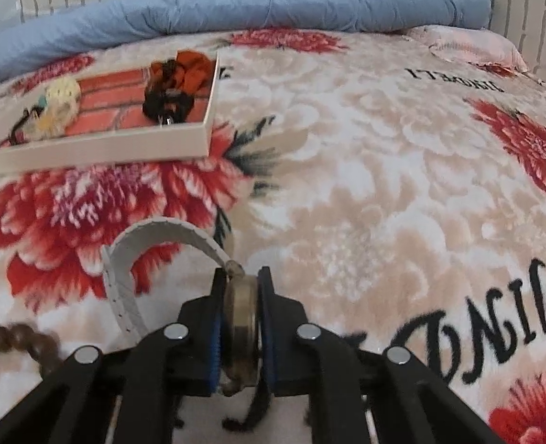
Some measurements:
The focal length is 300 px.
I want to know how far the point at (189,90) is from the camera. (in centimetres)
34.1 centimetres
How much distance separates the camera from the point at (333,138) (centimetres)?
27.7 centimetres
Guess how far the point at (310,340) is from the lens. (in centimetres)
7.6 centimetres
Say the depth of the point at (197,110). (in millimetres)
319 millimetres
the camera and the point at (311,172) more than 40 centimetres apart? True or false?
false
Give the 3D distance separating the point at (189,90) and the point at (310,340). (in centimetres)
35.2 centimetres
